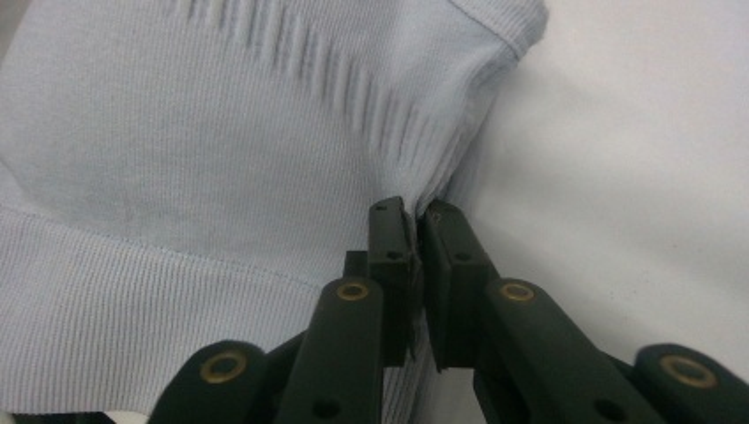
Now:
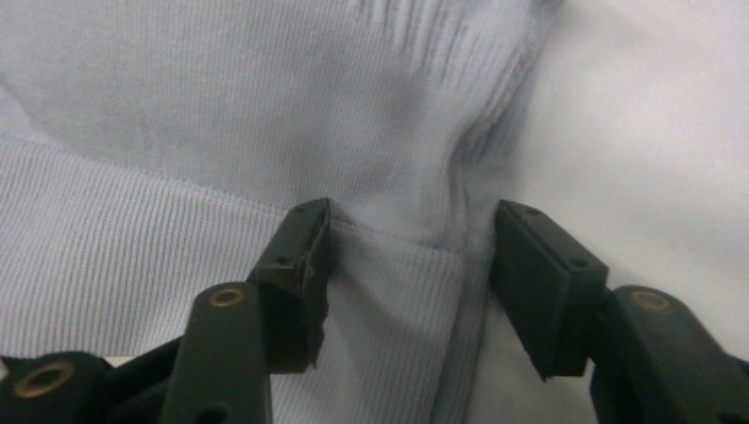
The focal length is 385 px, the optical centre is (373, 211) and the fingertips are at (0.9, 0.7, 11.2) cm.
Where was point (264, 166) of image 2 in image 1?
[238, 231]
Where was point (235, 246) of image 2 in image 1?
[211, 306]
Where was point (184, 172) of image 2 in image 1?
[162, 240]
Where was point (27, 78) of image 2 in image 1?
[22, 158]
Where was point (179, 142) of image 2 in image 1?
[158, 214]
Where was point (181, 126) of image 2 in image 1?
[160, 200]
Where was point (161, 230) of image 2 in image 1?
[141, 294]
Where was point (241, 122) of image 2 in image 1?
[217, 195]
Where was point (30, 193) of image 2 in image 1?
[23, 260]
